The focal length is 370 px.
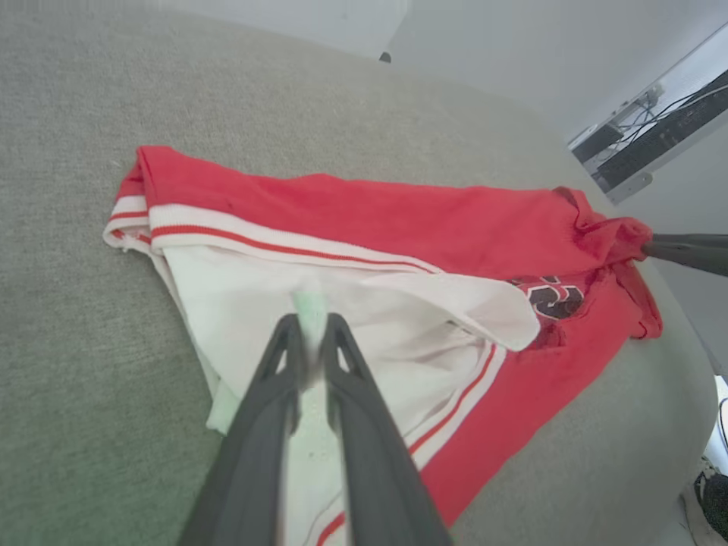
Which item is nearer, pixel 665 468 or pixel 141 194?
pixel 141 194

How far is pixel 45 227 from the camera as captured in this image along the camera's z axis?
0.128 metres

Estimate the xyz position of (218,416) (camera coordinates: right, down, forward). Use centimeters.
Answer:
(-5.3, 5.3, 13.2)

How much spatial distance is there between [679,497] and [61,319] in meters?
0.451

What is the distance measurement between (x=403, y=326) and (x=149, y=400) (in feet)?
0.368

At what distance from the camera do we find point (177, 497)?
119 mm

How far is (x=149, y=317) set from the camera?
0.443ft

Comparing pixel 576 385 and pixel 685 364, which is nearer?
pixel 576 385

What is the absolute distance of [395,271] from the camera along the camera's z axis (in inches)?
7.82

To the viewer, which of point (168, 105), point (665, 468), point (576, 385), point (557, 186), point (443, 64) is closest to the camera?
point (168, 105)

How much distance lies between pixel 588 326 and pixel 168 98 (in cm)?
31.1

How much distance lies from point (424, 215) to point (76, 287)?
0.192 m

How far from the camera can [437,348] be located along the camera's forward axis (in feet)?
0.616

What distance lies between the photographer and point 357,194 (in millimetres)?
217

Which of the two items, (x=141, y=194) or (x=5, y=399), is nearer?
(x=5, y=399)

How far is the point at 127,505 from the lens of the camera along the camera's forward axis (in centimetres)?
11.0

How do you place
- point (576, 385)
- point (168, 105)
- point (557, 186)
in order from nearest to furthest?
point (168, 105) < point (576, 385) < point (557, 186)

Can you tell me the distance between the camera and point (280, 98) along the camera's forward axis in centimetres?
24.2

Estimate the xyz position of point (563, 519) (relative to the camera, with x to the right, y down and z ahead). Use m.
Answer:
(0.112, 0.140, 0.224)

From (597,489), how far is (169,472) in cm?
26.2

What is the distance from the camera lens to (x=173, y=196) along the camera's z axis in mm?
144

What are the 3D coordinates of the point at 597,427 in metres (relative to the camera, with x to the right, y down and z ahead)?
(0.161, 0.107, 0.277)

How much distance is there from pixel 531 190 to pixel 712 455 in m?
0.324
